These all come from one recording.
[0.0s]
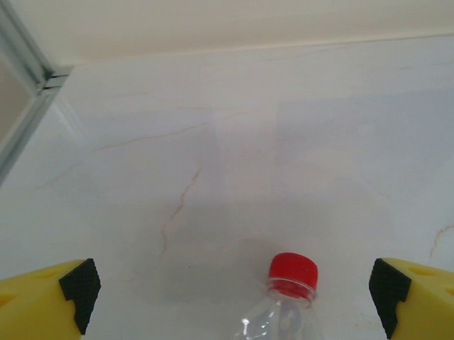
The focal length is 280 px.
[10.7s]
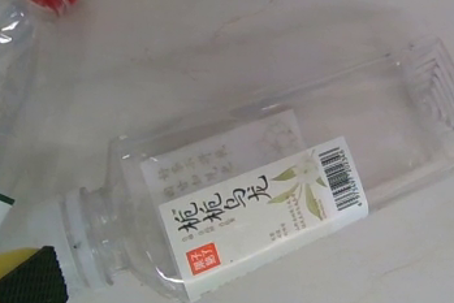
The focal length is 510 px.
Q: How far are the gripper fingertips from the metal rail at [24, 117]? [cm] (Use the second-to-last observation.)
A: 40.8 cm
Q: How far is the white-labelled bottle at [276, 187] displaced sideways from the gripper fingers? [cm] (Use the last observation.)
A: 1.2 cm left
